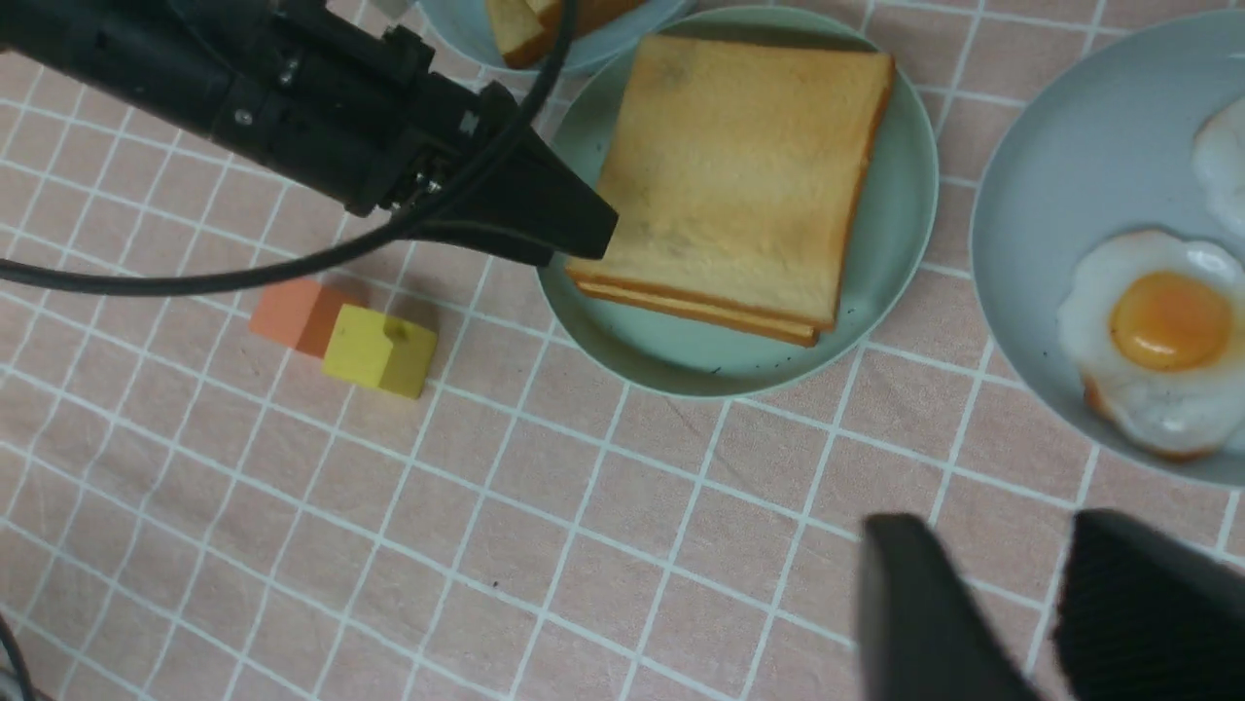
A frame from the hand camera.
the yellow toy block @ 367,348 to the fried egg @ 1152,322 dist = 13.1 inches
